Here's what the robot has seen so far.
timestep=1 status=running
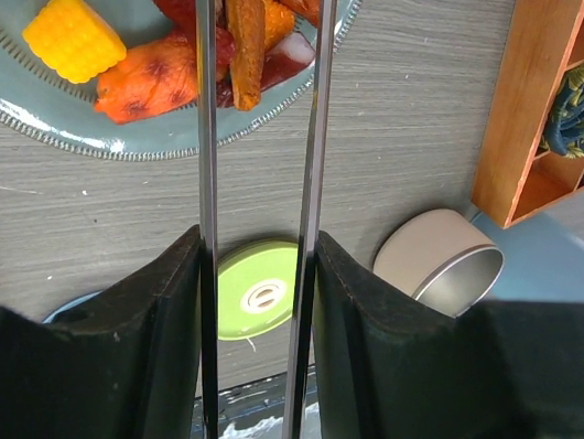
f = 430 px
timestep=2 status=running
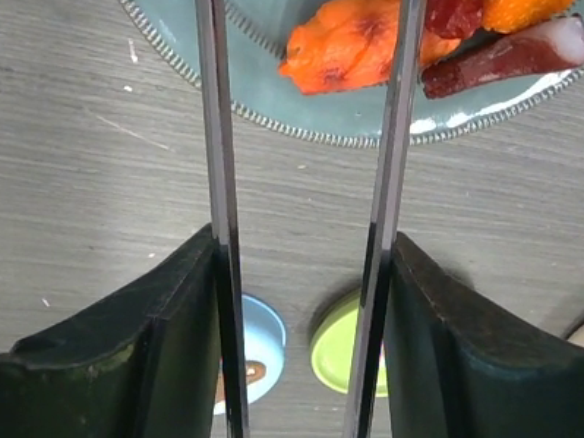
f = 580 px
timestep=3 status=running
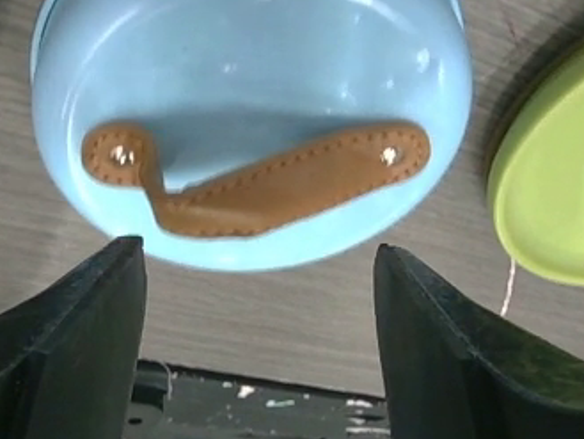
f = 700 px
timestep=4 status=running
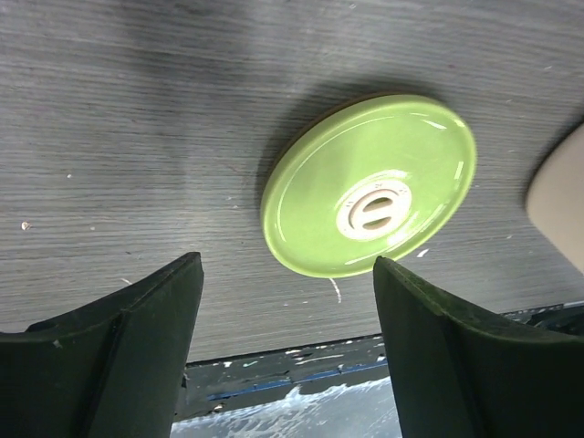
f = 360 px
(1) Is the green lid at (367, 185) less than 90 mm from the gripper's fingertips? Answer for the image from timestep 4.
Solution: Yes
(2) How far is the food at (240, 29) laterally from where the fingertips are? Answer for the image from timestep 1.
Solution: Left by 8 mm
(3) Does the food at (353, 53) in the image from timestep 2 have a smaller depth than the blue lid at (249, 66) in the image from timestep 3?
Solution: No
